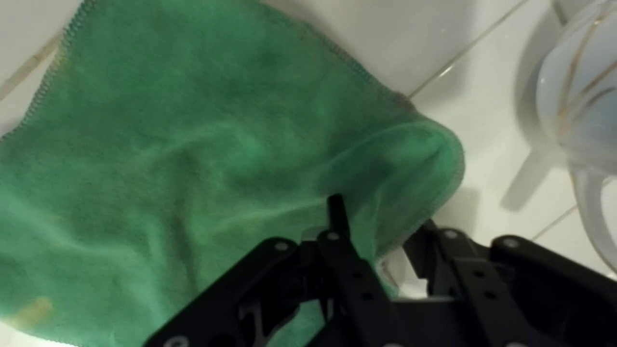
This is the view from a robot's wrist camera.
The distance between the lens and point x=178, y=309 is 7 in.
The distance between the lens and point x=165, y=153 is 6 in.
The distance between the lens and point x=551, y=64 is 6 in.
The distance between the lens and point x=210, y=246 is 7 in.
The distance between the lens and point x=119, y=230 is 6 in.
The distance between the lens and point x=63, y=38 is 6 in.
